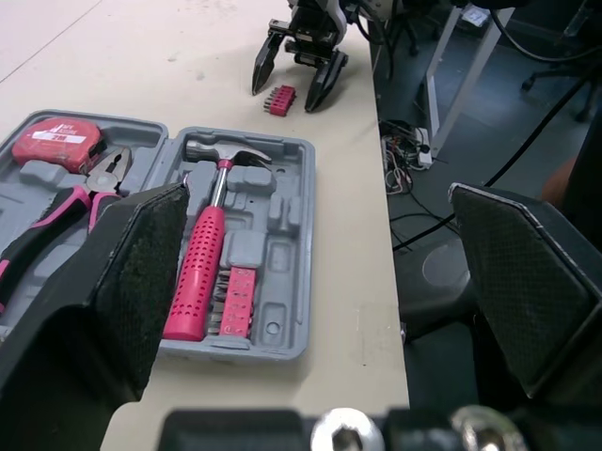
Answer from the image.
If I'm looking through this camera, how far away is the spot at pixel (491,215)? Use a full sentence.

The spot at pixel (491,215) has a depth from the camera of 81 mm.

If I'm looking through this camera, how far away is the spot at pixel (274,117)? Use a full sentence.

The spot at pixel (274,117) has a depth from the camera of 393 mm.

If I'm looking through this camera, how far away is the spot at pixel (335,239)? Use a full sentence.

The spot at pixel (335,239) has a depth from the camera of 281 mm.

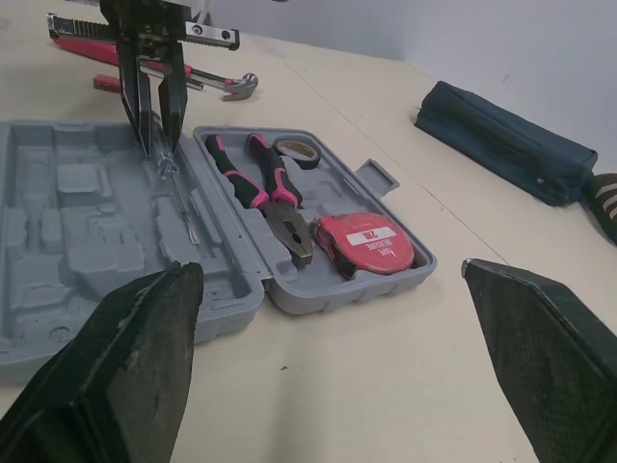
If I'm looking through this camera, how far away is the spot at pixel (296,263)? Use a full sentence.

The spot at pixel (296,263) has a depth from the camera of 235 mm.

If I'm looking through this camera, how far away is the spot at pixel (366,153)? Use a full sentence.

The spot at pixel (366,153) has a depth from the camera of 428 mm.

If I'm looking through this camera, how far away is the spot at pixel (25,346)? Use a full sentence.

The spot at pixel (25,346) has a depth from the camera of 146 mm.

